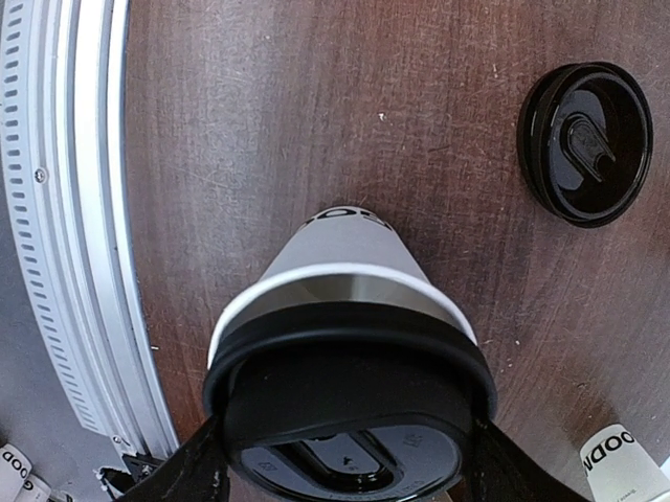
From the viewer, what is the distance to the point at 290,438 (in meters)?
0.066

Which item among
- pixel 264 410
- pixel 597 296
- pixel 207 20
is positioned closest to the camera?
pixel 264 410

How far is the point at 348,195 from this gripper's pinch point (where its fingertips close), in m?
0.132

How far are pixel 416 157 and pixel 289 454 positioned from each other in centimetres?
15.6

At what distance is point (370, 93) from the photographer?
0.174m

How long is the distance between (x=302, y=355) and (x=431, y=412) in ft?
0.104

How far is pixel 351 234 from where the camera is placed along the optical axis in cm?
14.0

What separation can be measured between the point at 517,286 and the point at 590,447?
0.824 ft

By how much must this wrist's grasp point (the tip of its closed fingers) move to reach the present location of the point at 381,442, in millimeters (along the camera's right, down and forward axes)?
(9, -6, -14)

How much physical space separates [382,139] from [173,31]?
13.5 centimetres

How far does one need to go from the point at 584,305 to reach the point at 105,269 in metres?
0.351

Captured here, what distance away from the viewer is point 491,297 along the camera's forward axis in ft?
0.711

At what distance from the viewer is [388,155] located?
0.186 meters

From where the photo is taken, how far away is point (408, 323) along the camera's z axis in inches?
3.03

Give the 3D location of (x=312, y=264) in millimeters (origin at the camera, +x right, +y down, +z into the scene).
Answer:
(-8, 5, 102)

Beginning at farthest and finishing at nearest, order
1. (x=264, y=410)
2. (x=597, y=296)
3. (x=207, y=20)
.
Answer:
(x=597, y=296) → (x=207, y=20) → (x=264, y=410)

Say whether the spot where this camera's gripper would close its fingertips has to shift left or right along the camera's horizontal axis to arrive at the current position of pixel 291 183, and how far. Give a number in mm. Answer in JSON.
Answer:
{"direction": "left", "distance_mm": 28}

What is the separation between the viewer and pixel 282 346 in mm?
78

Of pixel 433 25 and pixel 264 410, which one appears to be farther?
pixel 433 25

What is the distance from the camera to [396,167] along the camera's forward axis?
0.188 meters

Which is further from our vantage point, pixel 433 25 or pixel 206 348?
pixel 206 348

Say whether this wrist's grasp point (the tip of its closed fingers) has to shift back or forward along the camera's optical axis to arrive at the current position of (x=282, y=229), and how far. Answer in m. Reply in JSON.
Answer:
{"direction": "forward", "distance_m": 0.111}

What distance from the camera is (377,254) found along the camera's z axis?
0.373ft

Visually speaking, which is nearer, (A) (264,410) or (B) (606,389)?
(A) (264,410)

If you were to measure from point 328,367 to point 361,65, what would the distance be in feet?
0.504

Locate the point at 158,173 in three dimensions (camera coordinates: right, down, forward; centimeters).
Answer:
(-10.9, -4.5, 19.1)

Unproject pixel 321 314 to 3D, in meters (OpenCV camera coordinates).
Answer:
(-0.004, 0.015, 0.077)
